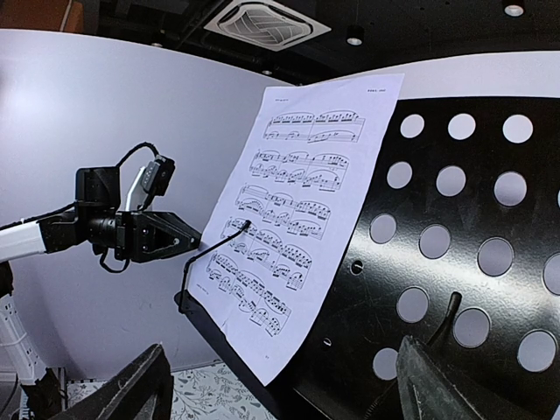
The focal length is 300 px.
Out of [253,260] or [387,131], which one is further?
[253,260]

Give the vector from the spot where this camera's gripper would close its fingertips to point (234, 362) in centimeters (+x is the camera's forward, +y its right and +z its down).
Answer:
(15.4, -4.4, 8.9)

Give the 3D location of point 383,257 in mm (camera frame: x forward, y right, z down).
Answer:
(203, 73, 35)

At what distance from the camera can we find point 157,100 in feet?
2.31

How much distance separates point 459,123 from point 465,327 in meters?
0.14

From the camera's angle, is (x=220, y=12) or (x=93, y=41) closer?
(x=93, y=41)

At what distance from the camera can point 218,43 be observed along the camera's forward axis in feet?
10.35

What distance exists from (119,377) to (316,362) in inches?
6.99

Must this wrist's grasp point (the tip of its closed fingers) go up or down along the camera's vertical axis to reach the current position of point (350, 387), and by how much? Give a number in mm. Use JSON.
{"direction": "down", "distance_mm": 75}

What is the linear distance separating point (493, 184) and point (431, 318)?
3.64 inches

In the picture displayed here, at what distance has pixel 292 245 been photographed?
274 mm

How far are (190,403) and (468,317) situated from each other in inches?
30.46

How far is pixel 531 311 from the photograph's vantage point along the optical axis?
0.373ft

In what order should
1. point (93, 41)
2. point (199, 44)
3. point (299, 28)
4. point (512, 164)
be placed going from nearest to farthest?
1. point (512, 164)
2. point (93, 41)
3. point (299, 28)
4. point (199, 44)

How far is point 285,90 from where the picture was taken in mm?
377

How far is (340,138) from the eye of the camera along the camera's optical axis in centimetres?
27.1

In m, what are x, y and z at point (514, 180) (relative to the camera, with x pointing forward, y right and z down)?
(0.143, 0.143, -0.017)

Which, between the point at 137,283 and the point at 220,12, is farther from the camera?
the point at 220,12

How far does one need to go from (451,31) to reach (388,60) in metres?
1.09

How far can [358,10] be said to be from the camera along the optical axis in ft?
8.92

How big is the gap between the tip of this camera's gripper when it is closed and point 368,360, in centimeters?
11.8

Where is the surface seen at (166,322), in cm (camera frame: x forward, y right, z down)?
(83.1, -35.5, 35.2)

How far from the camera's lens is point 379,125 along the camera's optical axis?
242 mm

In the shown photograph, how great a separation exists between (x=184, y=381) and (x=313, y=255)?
75.3 cm

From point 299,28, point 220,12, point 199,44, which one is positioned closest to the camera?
point 220,12

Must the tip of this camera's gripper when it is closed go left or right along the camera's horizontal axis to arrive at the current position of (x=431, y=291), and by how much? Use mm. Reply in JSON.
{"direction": "right", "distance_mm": 93}

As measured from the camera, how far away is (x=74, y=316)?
0.66 metres
